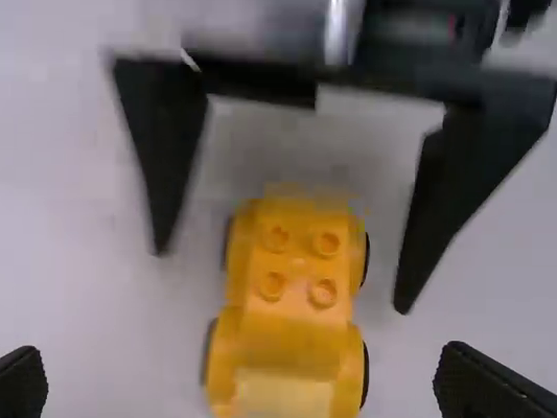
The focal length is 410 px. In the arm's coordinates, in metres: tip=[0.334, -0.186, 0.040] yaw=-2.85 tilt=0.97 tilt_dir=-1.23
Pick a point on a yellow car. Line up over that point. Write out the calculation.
Yellow car: pixel (287, 361)
Where the gripper would land: (250, 387)
Offset right in the picture ≈ 0.011 m
Offset up in the picture ≈ 0.007 m
Picture right, in the arm's axes = (cos(yaw), sin(yaw)) = (cos(-2.85), sin(-2.85)) = (-0.958, -0.287)
Picture up, in the arm's axes = (-sin(yaw), cos(yaw)) = (0.287, -0.958)
Move = offset right × picture right + offset up × picture up = 0.011 × (-0.958, -0.287) + 0.007 × (0.287, -0.958) = (-0.009, -0.010) m
Goal = tip + move = (0.334, -0.186) + (-0.009, -0.010) = (0.325, -0.196) m
Length of the move = √((-0.009)² + (-0.010)²) = 0.013 m
Lined up before the move (within 0.02 m)? 0.013 < 0.02, so yes
